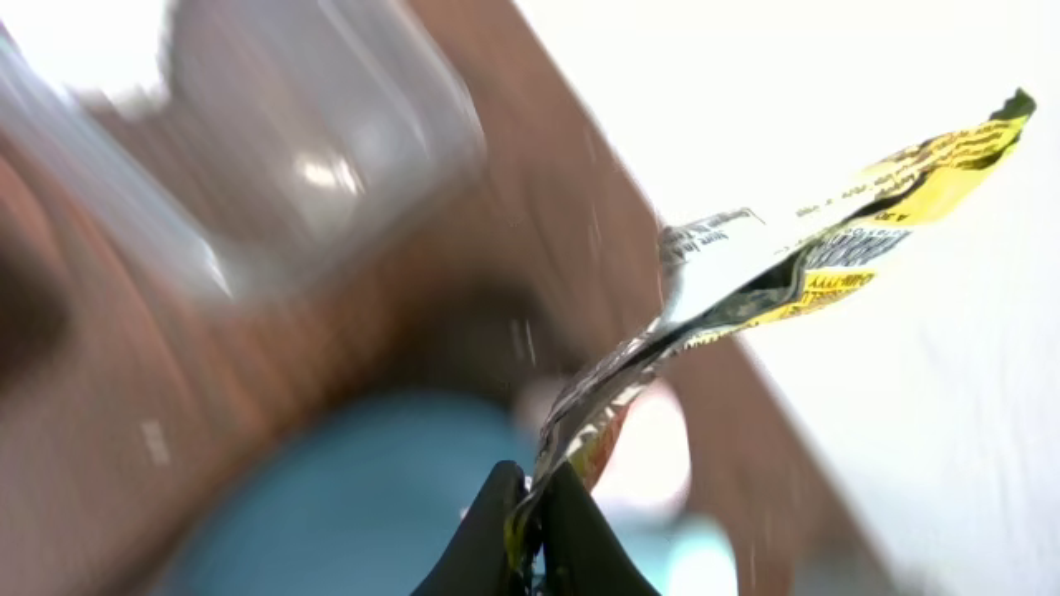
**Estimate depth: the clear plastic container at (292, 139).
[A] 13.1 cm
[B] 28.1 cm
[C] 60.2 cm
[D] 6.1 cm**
[B]

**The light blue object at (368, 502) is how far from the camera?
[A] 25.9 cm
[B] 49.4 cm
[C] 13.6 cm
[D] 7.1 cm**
[A]

